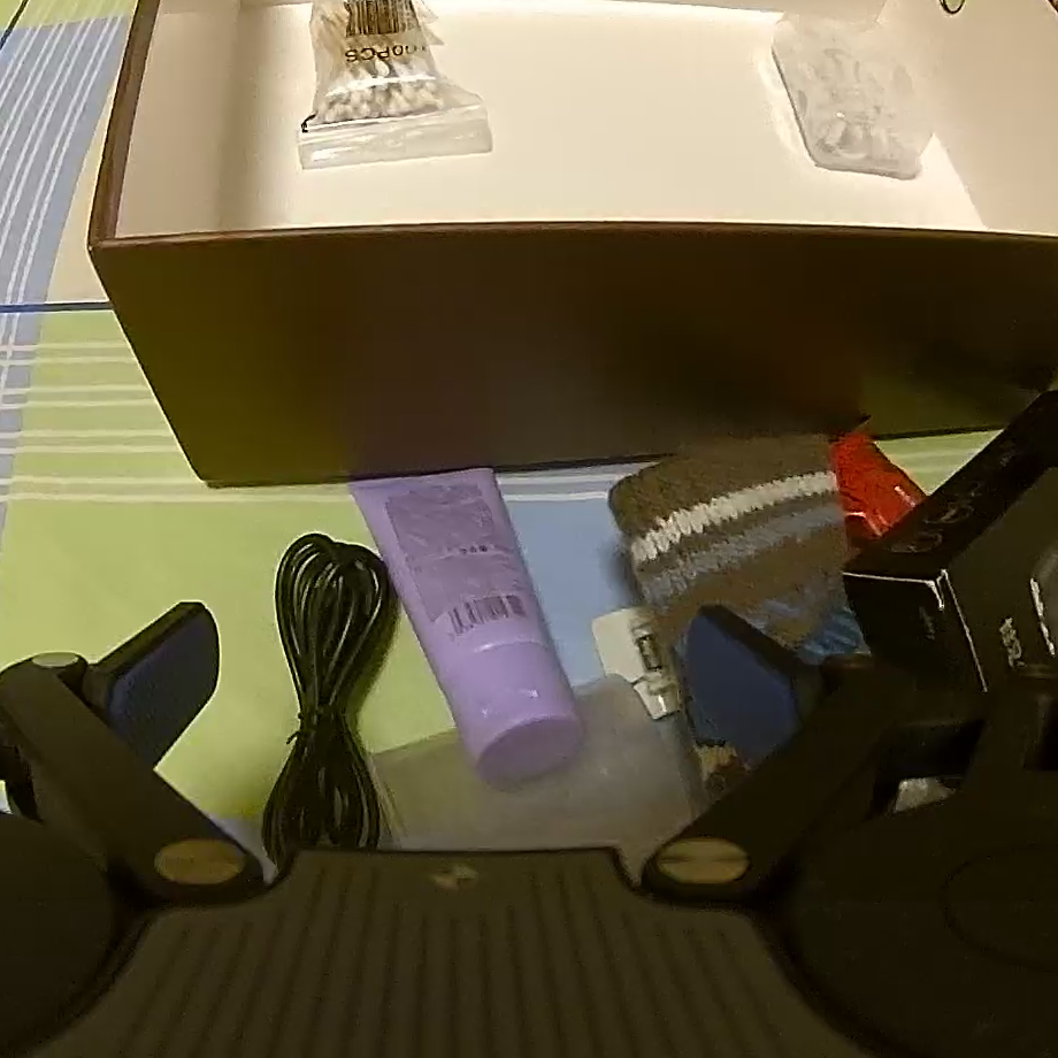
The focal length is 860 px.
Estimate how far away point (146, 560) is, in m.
0.25
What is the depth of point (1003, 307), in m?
0.20
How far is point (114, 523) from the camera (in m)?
0.25
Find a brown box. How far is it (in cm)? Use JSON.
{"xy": [650, 277], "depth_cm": 18.1}
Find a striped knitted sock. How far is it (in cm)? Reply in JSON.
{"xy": [740, 527], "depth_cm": 20.1}
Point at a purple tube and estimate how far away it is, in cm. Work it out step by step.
Position in the image: (446, 542)
Endpoints: (420, 640), (532, 591)
Apparent size = √((532 − 420)² + (640 − 591)²) = 122 px
Real size ≈ 3.1 cm
Distance = focal length × real size / apparent size = 860 × 3.1 / 122 = 21.9 cm
